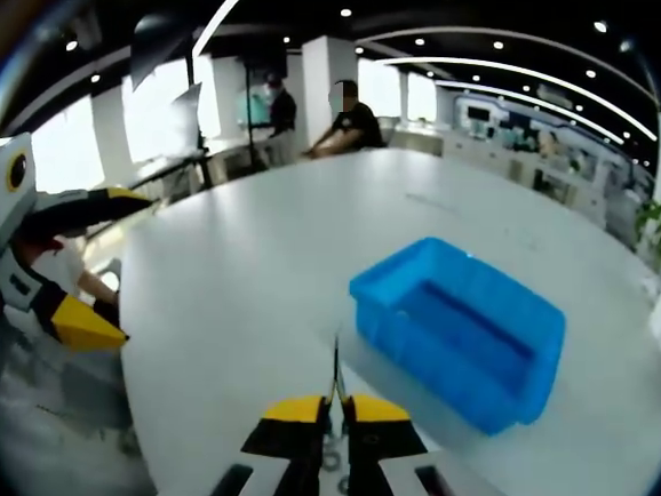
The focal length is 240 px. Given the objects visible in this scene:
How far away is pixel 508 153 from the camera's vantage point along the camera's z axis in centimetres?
178.3

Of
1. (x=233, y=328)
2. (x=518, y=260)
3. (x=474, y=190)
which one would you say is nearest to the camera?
(x=233, y=328)

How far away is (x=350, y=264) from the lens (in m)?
0.301

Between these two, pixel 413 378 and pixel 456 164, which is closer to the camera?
pixel 413 378

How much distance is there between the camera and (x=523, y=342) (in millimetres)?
167

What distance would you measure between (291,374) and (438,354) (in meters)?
0.116

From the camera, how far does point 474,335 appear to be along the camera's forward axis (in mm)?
191

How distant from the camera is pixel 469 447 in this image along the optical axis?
10.6 cm

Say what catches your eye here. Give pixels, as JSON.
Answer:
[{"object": "tweezers", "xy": [337, 367]}]

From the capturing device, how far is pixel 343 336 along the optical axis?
0.207m

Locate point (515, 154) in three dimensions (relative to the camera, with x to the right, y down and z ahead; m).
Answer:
(1.877, -1.035, 1.838)

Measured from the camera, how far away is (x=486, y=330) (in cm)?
19.1

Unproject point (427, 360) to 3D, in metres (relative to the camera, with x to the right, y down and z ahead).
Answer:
(0.066, 0.076, 0.144)

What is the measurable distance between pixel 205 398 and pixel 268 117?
1820mm

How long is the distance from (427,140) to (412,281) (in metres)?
3.554

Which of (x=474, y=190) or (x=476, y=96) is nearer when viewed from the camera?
(x=474, y=190)

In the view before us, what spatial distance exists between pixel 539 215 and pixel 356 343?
612 mm

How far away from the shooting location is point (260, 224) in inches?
16.32
